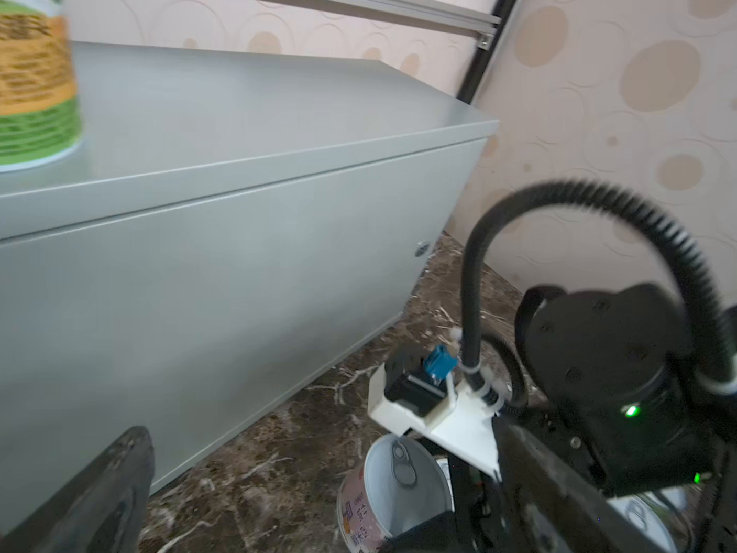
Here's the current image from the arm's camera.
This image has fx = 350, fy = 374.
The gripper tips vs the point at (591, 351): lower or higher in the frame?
lower
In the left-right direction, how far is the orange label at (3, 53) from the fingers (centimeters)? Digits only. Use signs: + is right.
-11.8
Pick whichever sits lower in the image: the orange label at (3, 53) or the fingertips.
the fingertips
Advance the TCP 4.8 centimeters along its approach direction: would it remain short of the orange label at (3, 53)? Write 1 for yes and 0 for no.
1
